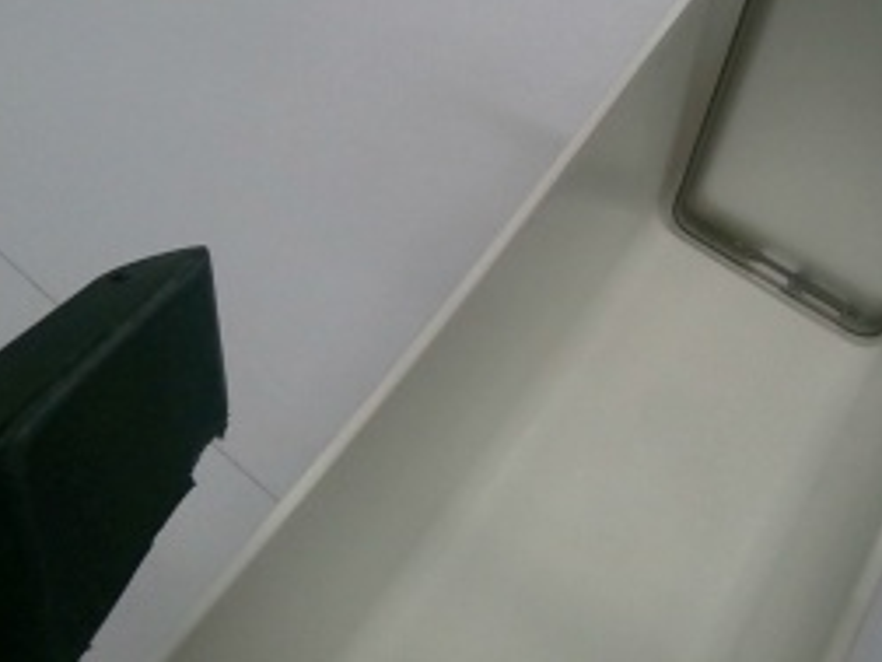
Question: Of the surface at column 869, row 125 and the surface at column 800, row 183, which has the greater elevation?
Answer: the surface at column 869, row 125

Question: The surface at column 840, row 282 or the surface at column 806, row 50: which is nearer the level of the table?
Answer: the surface at column 840, row 282

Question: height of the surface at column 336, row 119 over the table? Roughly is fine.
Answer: roughly 0 millimeters

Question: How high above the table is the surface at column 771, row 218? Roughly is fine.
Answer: roughly 24 millimeters

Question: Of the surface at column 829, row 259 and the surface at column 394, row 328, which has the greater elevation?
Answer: the surface at column 829, row 259

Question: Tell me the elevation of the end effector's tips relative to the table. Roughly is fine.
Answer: roughly 140 millimeters

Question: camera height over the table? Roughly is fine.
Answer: roughly 240 millimeters

